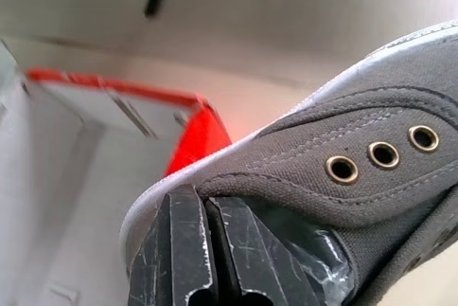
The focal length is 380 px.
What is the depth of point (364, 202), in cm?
9.2
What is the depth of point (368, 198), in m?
0.092
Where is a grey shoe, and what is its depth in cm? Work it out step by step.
Pixel: (375, 157)
Endpoints: (288, 113), (391, 285)
Span in pixels = √((391 − 288)² + (285 − 113)²) = 200 px
Real span ≈ 5.4 cm
Distance = focal length × real span / span in pixels = 380 × 5.4 / 200 = 10.3 cm
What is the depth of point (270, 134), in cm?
10.6
